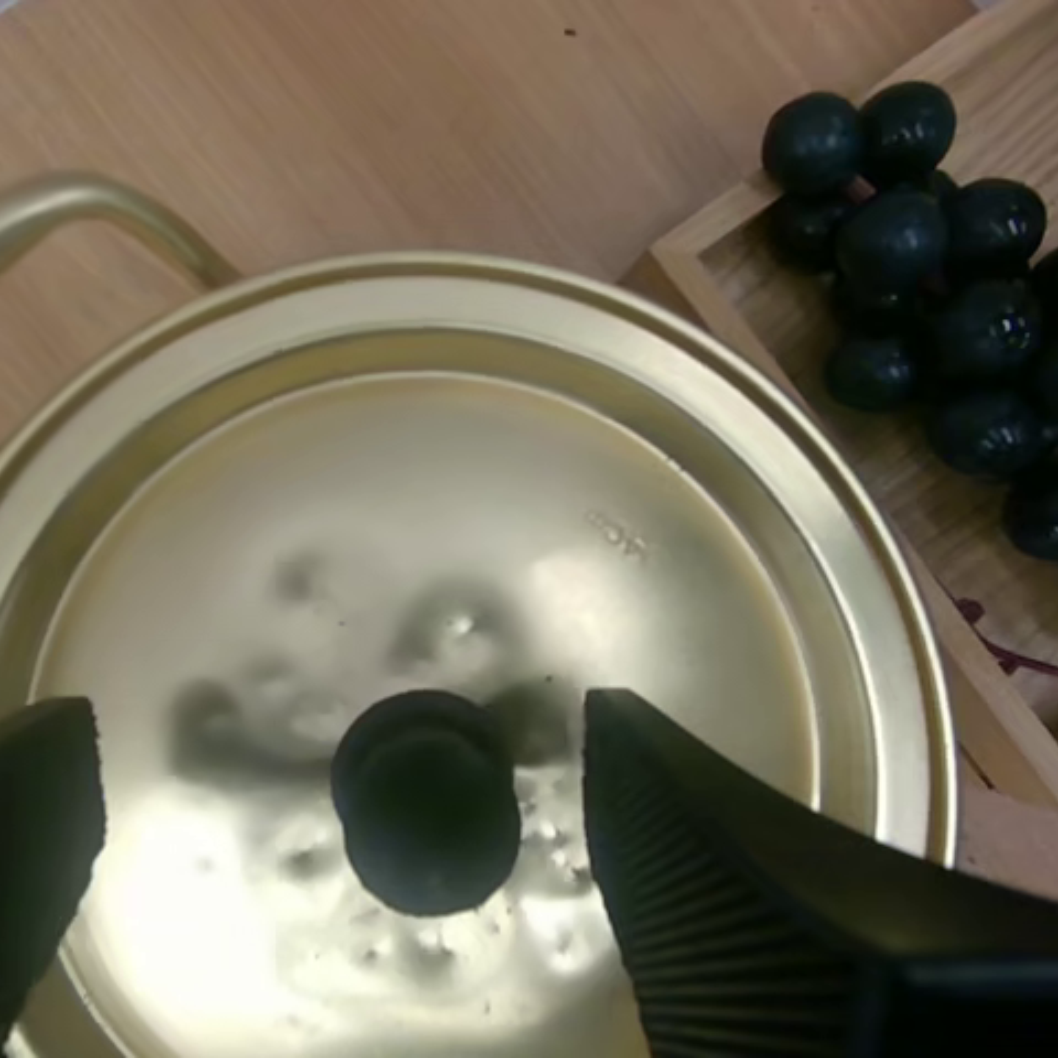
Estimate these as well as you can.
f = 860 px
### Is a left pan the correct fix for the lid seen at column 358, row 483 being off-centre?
yes

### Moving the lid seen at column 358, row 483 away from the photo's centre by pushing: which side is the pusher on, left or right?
right

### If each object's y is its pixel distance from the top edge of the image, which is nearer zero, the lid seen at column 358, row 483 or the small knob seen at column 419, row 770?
the lid

